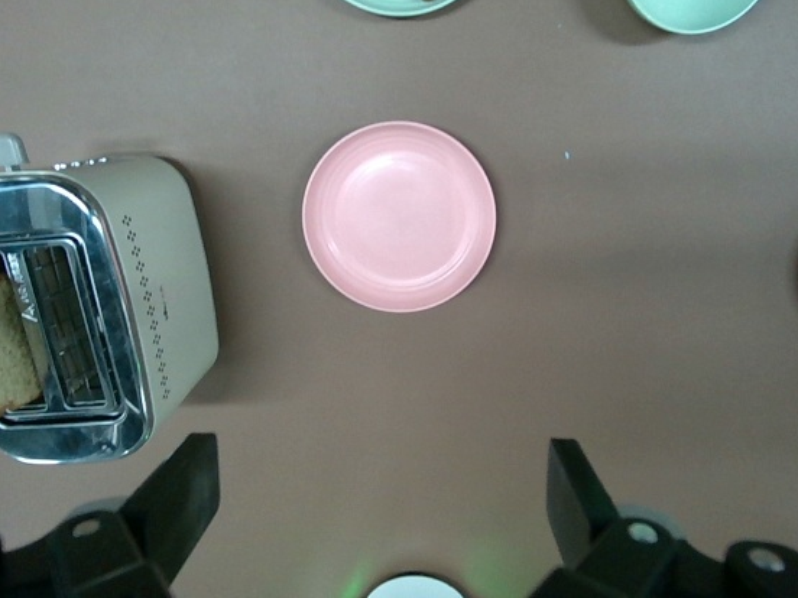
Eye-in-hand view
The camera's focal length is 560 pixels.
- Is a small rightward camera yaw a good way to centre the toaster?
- No
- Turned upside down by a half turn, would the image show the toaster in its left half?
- No
